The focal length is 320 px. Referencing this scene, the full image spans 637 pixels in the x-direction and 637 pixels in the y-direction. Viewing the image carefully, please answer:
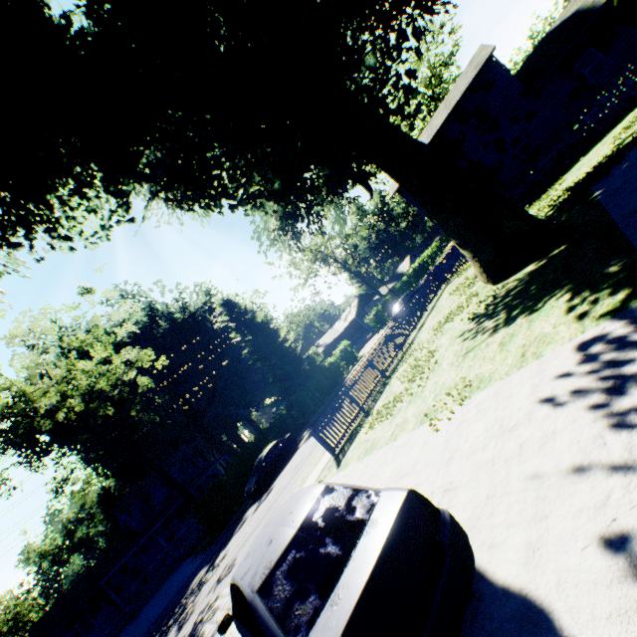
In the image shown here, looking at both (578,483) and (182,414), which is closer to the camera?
(578,483)

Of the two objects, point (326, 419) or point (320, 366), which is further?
point (320, 366)

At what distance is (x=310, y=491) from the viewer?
406 cm

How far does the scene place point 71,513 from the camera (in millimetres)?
62688

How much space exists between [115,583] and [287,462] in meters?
26.7

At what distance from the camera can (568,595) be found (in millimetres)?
2410

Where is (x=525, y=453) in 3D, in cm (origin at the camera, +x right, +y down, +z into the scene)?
(253, 165, 390)

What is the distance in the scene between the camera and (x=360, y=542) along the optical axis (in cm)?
294

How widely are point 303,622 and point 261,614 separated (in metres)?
0.56

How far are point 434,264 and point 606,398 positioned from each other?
62.6 metres

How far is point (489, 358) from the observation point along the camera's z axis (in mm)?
6926

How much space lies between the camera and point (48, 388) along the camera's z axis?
2250cm

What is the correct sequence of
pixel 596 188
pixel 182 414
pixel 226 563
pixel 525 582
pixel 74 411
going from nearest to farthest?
1. pixel 525 582
2. pixel 596 188
3. pixel 226 563
4. pixel 74 411
5. pixel 182 414

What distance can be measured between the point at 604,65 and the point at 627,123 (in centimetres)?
1944

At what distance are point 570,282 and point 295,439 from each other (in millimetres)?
20828

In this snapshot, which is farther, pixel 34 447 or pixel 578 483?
pixel 34 447

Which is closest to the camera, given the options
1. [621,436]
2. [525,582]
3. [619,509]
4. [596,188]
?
[619,509]

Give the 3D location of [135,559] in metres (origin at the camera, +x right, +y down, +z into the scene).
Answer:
(-19.41, 25.65, 33.84)

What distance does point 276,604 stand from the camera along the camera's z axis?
291 centimetres

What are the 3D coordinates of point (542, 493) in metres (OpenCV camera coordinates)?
(2.31, 1.79, 3.27)

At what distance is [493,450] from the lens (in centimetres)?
446

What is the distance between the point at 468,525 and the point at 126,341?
48892 millimetres

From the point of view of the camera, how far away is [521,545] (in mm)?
3035
